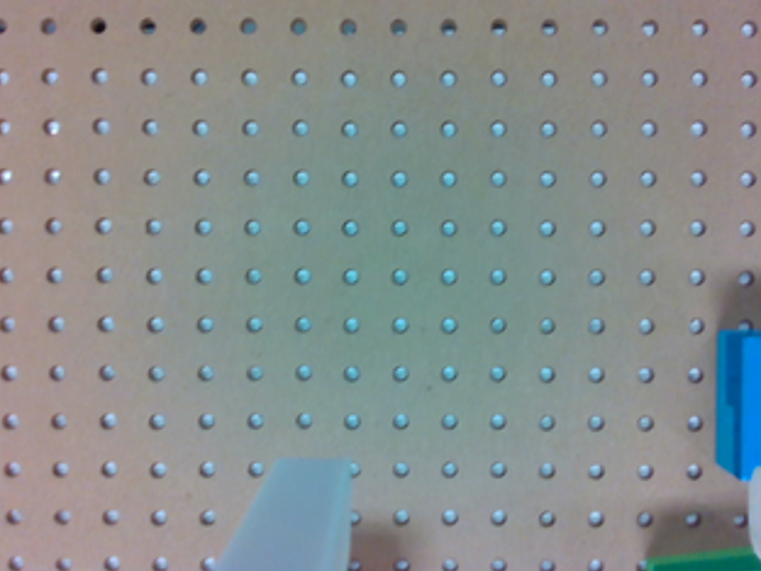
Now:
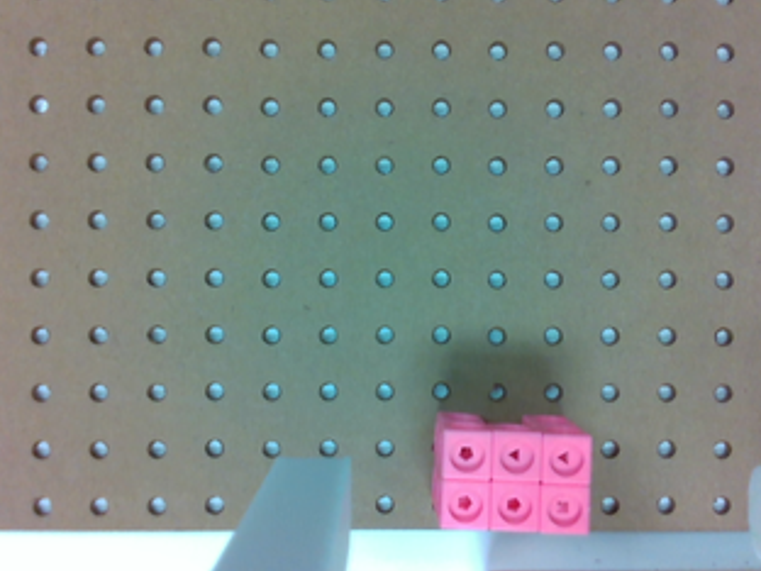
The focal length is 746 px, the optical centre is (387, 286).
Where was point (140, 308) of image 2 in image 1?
[46, 496]
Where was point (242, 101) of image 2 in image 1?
[132, 320]
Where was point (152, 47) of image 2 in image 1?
[55, 274]
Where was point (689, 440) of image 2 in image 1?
out of view
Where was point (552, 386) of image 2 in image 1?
[400, 561]
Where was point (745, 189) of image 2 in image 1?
[564, 394]
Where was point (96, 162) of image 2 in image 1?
[8, 372]
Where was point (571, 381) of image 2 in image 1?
[416, 558]
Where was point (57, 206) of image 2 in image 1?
out of view
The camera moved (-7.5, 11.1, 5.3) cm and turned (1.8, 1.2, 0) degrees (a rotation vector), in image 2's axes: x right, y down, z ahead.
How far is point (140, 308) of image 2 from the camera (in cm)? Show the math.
In image 1: (46, 496)
Lens distortion: small
With the camera's turn undone = (46, 496) rotated by (-1.8, -1.2, 0) degrees = (24, 524)
Shift in y = 524 − 308 = 216 px
Pixels from centre = 524 − 286 = 238 px
Depth = (focal length × move down − pixels from centre × move ahead) ÷ shift = (746 × 11.1 − 238 × 5.3) ÷ 216 = (8280.6 − 1261.4) ÷ 216 = 7019.2 ÷ 216 = 32.5 cm
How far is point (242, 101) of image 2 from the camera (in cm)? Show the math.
In image 1: (132, 320)
Lens distortion: small
With the camera's turn undone = (132, 320) rotated by (-1.8, -1.2, 0) degrees = (114, 344)
Shift in y = 344 − 101 = 243 px
Pixels from centre = 344 − 286 = 58 px
Depth = (focal length × move down − pixels from centre × move ahead) ÷ shift = (746 × 11.1 − 58 × 5.3) ÷ 243 = (8280.6 − 307.4) ÷ 243 = 7973.2 ÷ 243 = 32.8 cm
